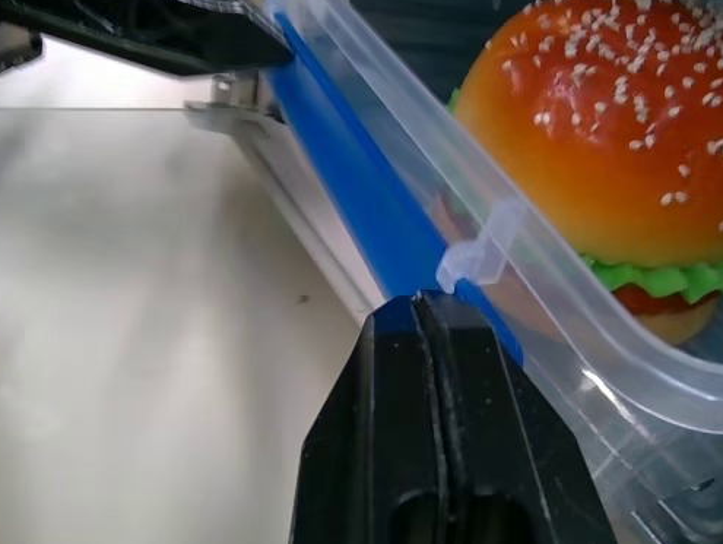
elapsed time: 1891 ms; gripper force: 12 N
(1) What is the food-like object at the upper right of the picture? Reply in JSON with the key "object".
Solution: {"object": "hamburger"}
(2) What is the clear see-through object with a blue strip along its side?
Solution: A plastic container
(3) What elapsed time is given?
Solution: The elapsed time given is 1891 ms.
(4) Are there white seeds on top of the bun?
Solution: Yes, there are.
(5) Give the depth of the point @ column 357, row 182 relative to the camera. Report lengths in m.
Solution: 0.132
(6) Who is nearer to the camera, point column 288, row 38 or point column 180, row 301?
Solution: point column 288, row 38
